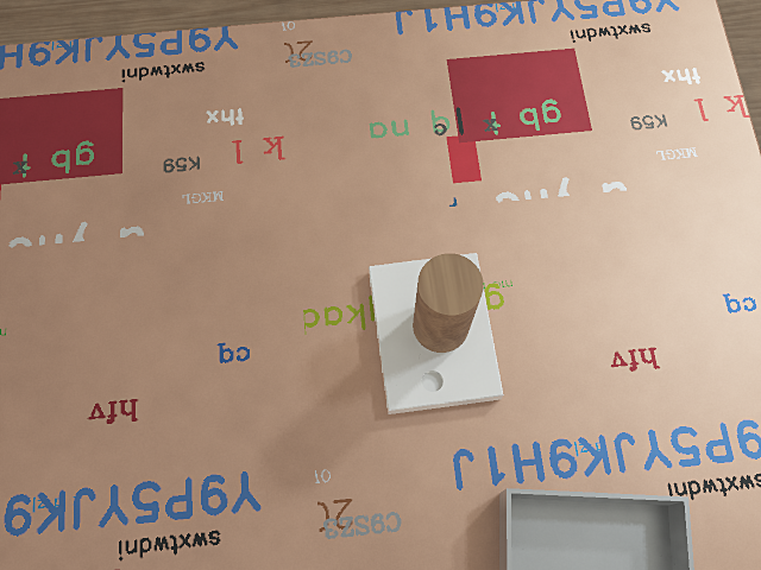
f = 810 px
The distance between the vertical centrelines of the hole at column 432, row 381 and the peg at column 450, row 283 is 0.03 metres.
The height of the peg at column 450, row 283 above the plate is 0.06 metres.
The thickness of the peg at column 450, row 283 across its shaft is 0.03 metres.
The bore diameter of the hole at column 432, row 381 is 0.01 metres.
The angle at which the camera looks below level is 70 degrees.
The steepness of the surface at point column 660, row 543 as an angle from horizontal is 0 degrees.
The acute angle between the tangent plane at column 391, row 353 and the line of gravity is 90 degrees.
